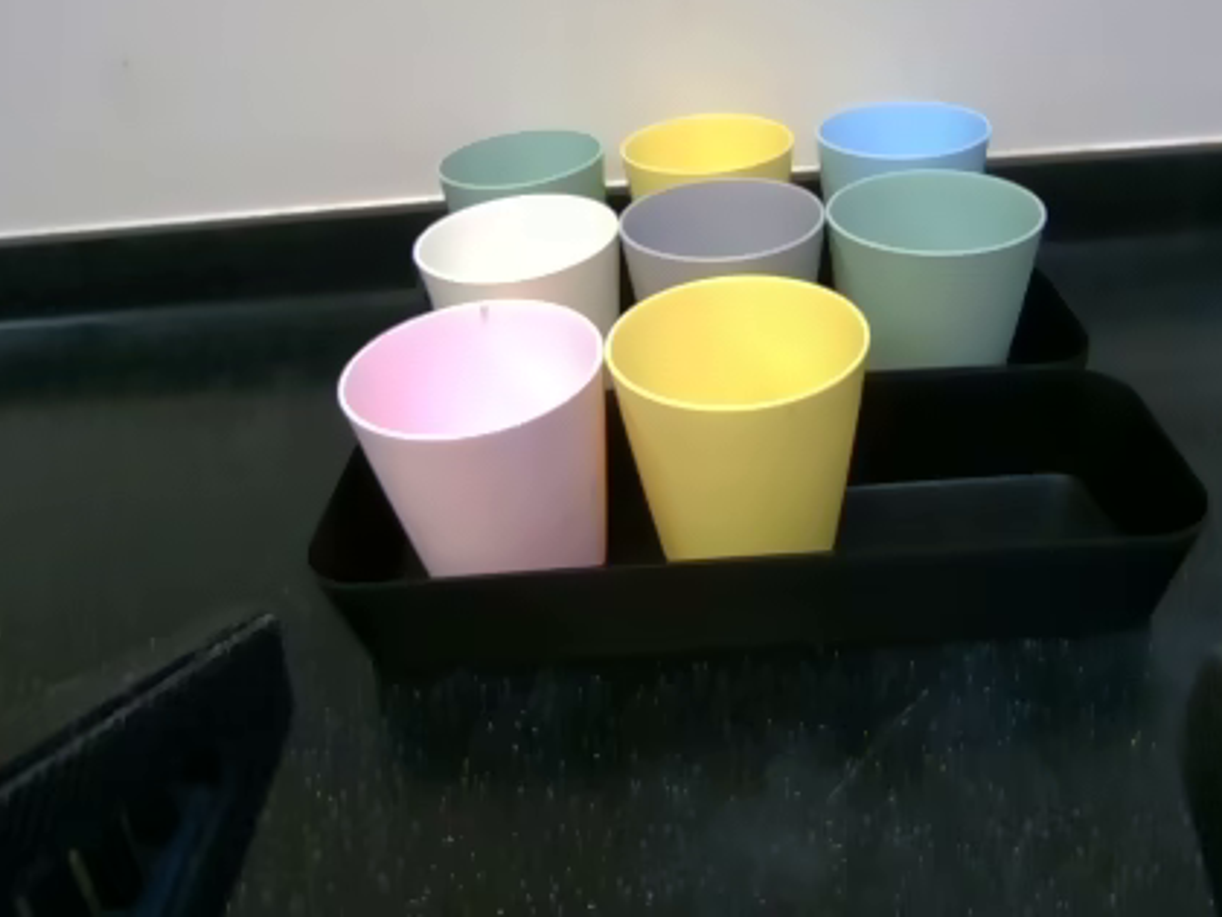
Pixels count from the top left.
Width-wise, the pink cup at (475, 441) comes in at 2.7 inches.
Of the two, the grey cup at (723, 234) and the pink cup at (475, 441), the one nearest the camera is the pink cup.
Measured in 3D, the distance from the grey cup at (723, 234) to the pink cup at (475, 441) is 6.8 inches.
